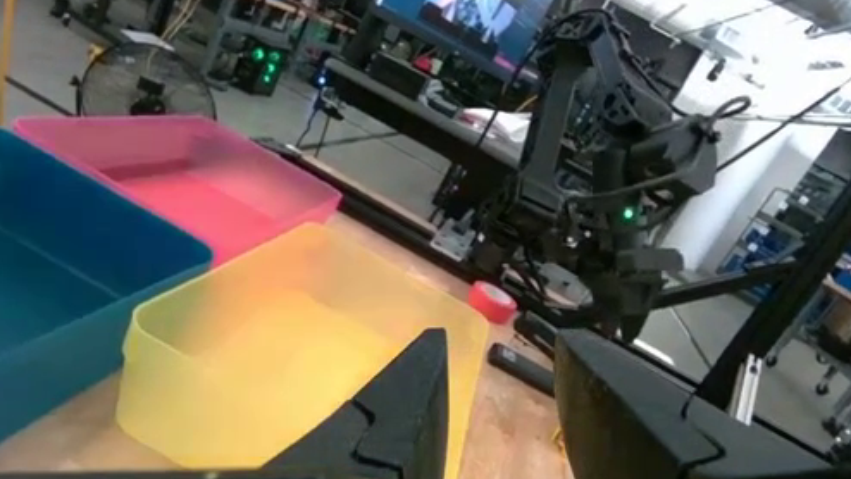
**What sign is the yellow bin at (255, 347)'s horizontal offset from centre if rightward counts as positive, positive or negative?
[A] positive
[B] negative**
B

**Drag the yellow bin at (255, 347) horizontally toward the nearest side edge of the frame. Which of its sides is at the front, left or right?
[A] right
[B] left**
B

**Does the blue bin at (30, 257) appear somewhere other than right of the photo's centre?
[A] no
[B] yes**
B

